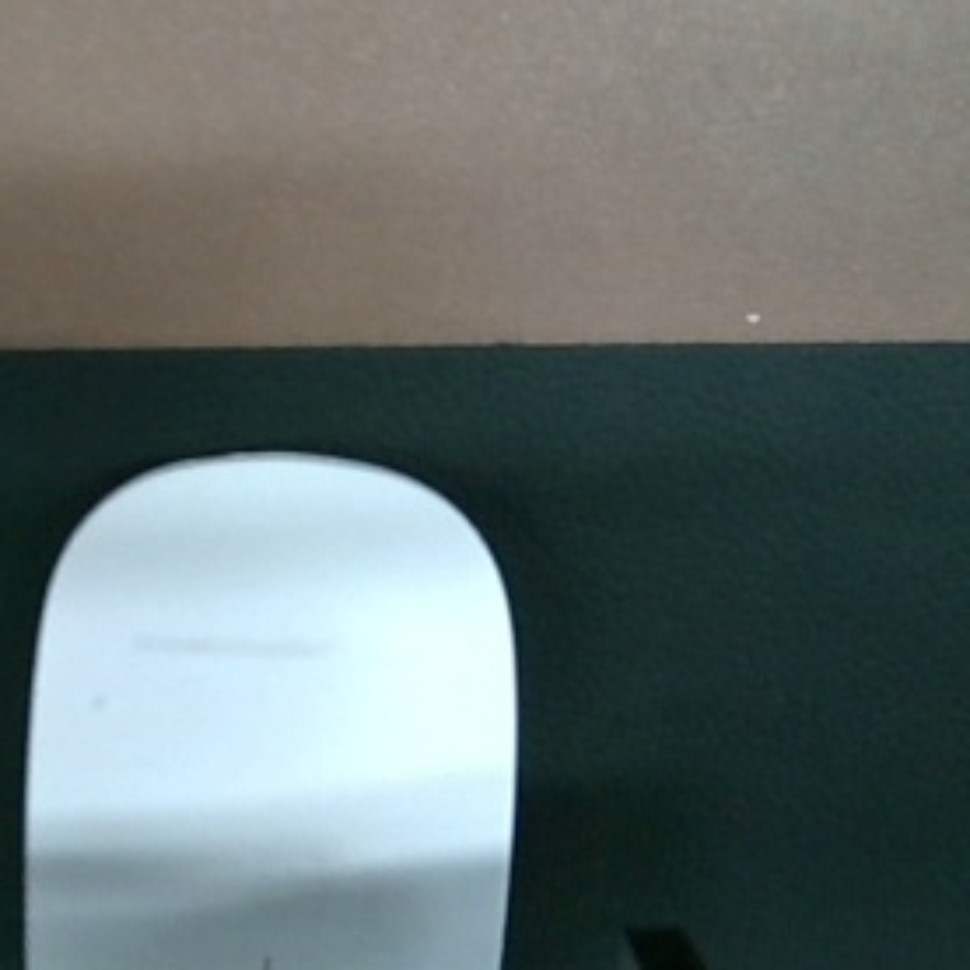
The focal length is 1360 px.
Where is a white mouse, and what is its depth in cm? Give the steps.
Pixel: (274, 887)
Opposite edges: (26, 849), (509, 849)
Apparent span = 509 − 26 = 483 px
Real span ≈ 5.9 cm
Depth = focal length × real span ÷ apparent span = 1360 × 5.9 ÷ 483 = 16.6 cm
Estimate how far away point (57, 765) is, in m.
0.163
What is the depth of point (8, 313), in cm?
16.7
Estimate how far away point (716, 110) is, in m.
0.166
